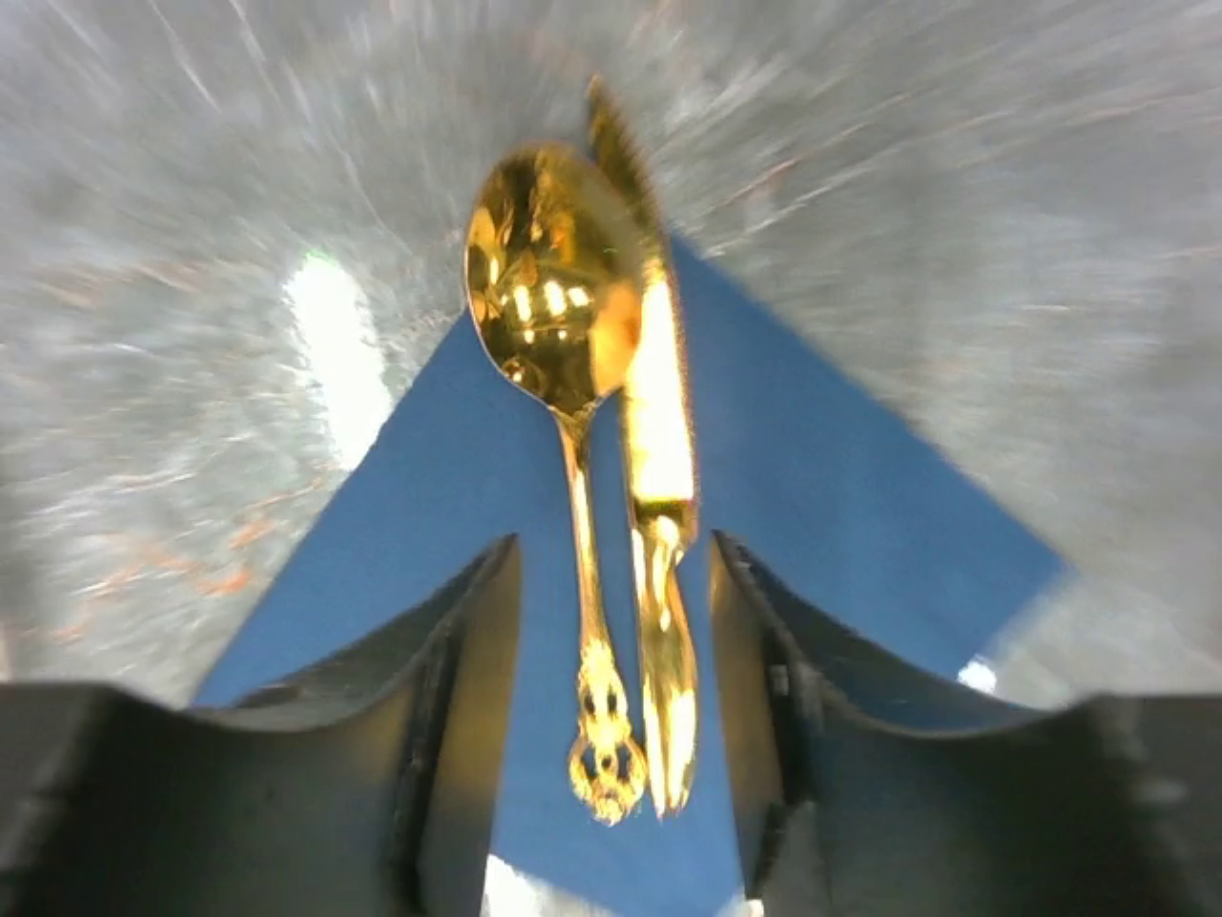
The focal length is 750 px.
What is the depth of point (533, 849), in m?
0.259
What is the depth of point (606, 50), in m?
0.173
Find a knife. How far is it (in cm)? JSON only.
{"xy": [655, 415], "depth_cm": 20.2}
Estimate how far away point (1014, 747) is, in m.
0.042
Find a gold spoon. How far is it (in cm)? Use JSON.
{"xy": [554, 253], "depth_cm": 16.6}
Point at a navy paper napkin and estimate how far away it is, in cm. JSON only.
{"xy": [825, 486], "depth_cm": 22.0}
